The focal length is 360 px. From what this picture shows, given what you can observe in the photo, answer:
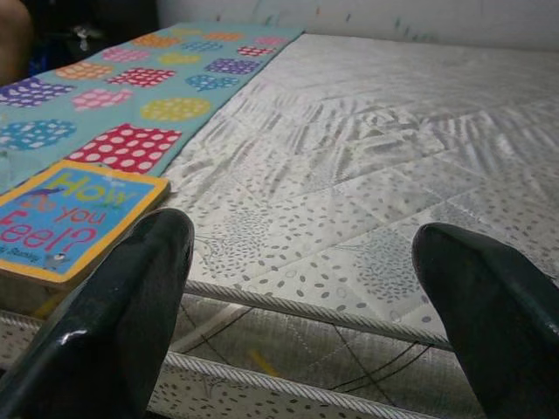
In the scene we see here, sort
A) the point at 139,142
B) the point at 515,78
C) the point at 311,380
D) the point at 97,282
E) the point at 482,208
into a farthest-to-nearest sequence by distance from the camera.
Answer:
the point at 515,78
the point at 139,142
the point at 482,208
the point at 311,380
the point at 97,282

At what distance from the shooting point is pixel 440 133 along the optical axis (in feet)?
2.071

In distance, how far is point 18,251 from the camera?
342 millimetres

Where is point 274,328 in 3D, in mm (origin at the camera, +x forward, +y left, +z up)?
(308, 8, -102)

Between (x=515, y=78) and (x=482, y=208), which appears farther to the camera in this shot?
(x=515, y=78)

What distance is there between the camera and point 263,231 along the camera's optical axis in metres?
0.395

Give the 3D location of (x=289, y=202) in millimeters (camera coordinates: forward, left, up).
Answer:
(441, -7, 10)

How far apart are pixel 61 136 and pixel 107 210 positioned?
27.1cm

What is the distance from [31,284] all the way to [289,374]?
0.829 feet

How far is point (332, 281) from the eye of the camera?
335 mm

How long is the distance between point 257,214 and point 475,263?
354 millimetres

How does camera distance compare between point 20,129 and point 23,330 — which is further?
point 20,129

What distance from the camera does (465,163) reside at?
53.8 centimetres

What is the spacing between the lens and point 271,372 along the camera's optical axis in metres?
0.317

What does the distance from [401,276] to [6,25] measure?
1273 millimetres

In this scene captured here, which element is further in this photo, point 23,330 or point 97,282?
point 23,330

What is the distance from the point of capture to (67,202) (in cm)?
41.0

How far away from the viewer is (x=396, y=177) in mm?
496

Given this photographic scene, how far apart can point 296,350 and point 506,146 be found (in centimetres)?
52.5

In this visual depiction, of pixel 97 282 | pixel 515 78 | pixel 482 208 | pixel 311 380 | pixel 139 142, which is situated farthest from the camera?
pixel 515 78

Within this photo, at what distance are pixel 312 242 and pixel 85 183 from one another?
29.6cm

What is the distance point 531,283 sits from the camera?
0.214 ft

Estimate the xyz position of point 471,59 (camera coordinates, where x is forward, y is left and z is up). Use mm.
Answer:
(1144, -608, 491)
